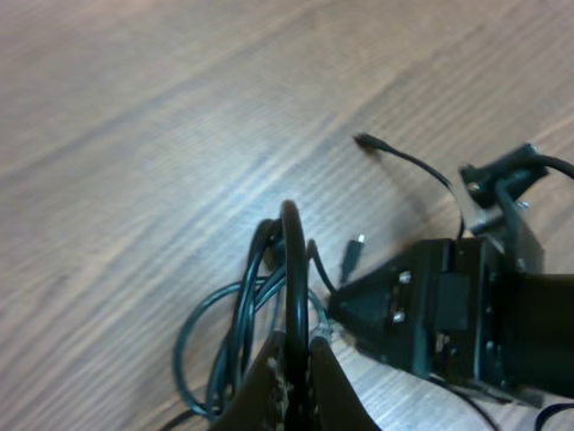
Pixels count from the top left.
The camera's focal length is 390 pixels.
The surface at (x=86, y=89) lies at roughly 33 centimetres from the camera.
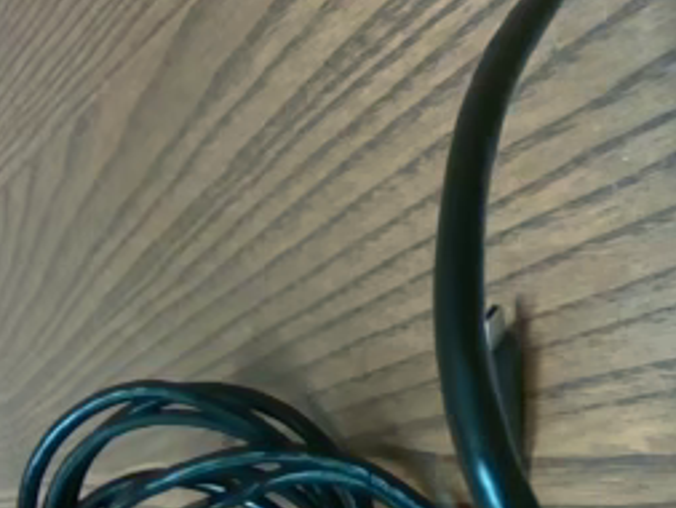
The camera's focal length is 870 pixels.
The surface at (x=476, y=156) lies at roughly 10 centimetres from the camera.
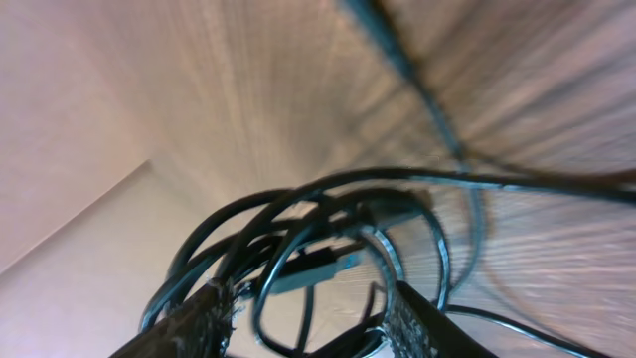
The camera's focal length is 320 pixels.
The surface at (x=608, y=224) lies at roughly 10 centimetres from the camera.
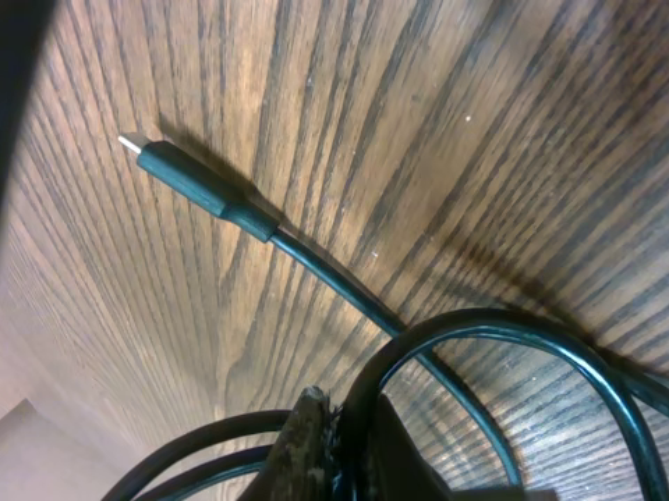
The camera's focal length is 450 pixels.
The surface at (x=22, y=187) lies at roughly 19 centimetres from the camera.
